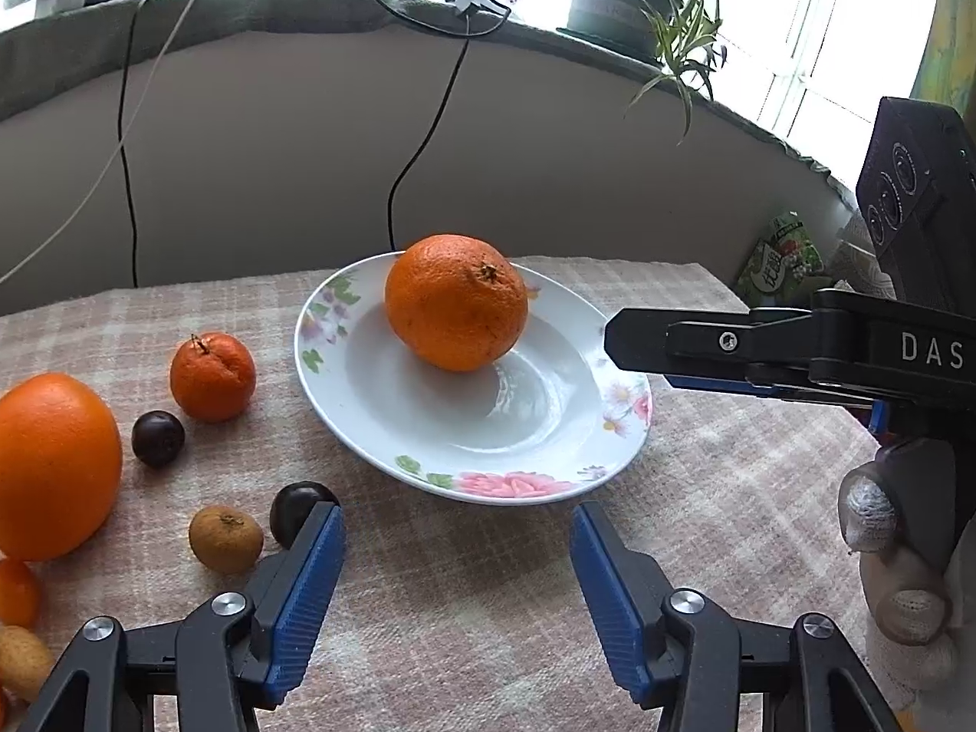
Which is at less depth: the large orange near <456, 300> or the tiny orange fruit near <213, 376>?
It's the tiny orange fruit.
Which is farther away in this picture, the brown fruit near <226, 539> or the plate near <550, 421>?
The plate is deeper.
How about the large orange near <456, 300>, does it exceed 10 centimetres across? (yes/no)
No
